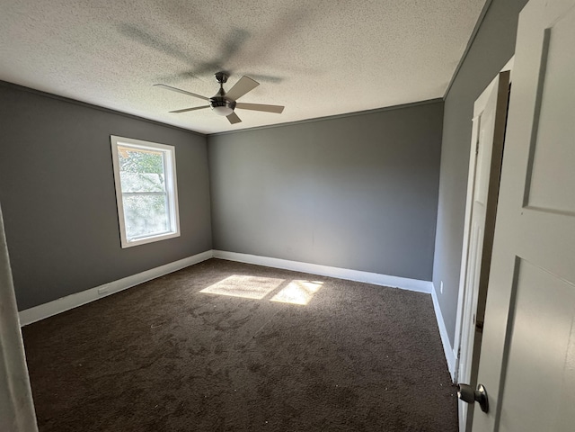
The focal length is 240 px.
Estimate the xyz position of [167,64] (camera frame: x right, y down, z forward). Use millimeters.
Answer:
(-1001, -1263, 1993)

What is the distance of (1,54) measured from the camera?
1806 mm

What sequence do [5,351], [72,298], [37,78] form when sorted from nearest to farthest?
[5,351], [37,78], [72,298]

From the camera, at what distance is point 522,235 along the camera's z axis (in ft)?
1.79

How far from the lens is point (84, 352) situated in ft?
6.86

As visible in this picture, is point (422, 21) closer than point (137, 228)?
Yes

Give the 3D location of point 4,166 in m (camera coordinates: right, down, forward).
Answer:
(-2.78, -0.48, 2.34)

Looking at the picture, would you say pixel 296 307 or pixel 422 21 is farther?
pixel 296 307

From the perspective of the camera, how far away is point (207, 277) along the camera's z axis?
380 centimetres

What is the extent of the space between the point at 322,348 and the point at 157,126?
379 centimetres

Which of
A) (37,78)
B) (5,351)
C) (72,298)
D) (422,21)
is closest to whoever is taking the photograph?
(5,351)

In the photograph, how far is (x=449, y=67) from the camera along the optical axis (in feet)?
6.88

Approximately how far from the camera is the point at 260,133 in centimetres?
408

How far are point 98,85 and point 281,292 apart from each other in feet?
10.1

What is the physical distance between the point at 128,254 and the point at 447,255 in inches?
155

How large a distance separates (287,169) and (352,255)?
1.69 m

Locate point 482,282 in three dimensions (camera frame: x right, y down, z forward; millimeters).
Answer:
(773, 262, 950)

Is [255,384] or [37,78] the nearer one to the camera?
[255,384]

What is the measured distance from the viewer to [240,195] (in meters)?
4.43

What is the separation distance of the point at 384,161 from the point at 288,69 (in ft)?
5.92

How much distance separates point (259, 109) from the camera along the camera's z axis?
2246mm

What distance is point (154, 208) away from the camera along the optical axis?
3828 mm

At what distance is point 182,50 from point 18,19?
35.9 inches
